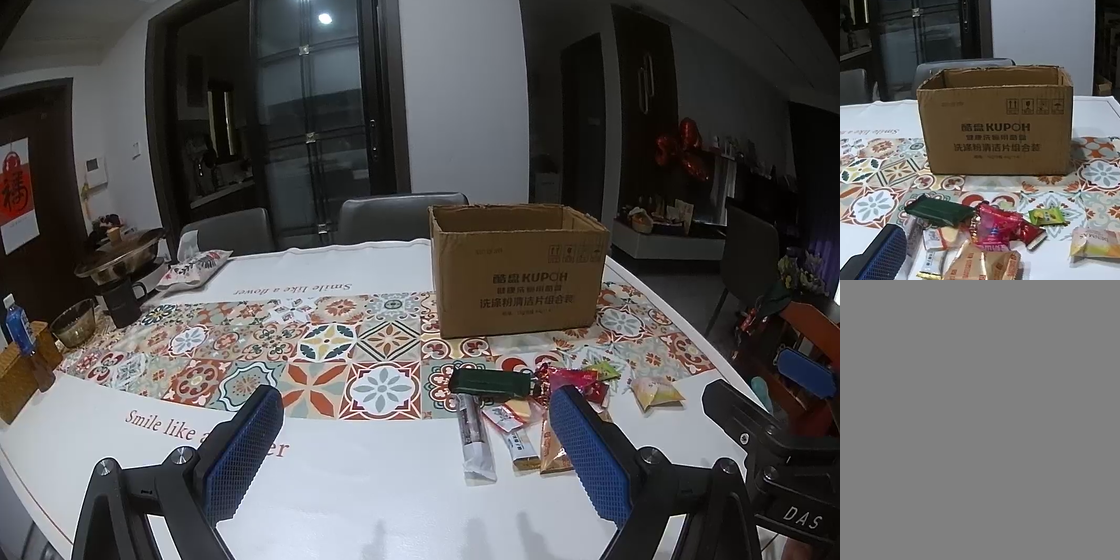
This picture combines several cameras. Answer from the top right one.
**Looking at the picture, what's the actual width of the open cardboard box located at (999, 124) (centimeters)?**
23.2 cm.

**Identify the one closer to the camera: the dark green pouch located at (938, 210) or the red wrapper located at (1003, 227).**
The red wrapper.

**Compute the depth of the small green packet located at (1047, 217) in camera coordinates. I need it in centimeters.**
33.7 cm.

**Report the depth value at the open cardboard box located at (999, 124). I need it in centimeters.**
39.6 cm.

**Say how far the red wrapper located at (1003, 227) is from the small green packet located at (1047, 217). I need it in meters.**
0.069 m.

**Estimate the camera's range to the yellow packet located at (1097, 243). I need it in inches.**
10.8 in.

